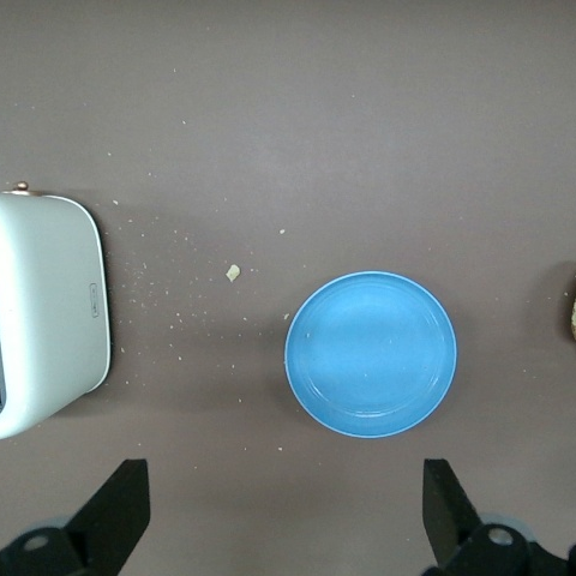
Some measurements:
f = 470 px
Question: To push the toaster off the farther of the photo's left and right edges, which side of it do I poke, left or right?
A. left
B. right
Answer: A. left

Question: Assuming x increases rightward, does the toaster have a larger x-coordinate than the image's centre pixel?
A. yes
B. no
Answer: B. no

